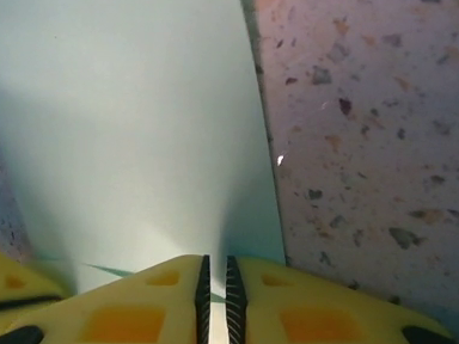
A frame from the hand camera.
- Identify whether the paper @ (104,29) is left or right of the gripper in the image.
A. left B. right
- A. left
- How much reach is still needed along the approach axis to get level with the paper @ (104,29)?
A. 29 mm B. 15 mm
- A. 29 mm
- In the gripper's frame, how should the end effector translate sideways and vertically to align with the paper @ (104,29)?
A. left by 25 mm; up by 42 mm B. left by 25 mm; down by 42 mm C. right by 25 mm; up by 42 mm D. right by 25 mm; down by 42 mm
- A. left by 25 mm; up by 42 mm
